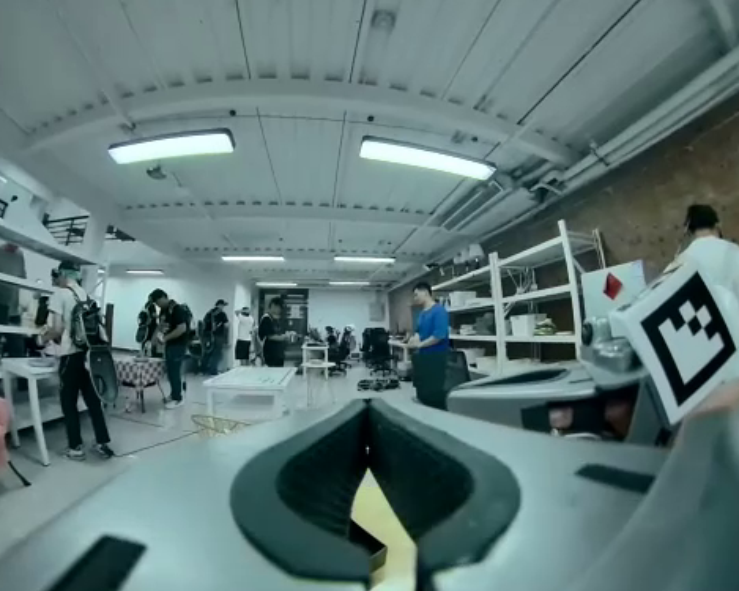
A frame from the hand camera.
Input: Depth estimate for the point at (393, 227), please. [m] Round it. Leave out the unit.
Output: 3.87
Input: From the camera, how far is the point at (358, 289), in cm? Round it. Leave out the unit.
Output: 512
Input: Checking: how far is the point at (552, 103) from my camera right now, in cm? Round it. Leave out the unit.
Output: 138
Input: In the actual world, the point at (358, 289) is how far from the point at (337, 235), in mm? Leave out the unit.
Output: 1384
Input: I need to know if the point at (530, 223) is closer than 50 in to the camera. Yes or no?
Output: No.
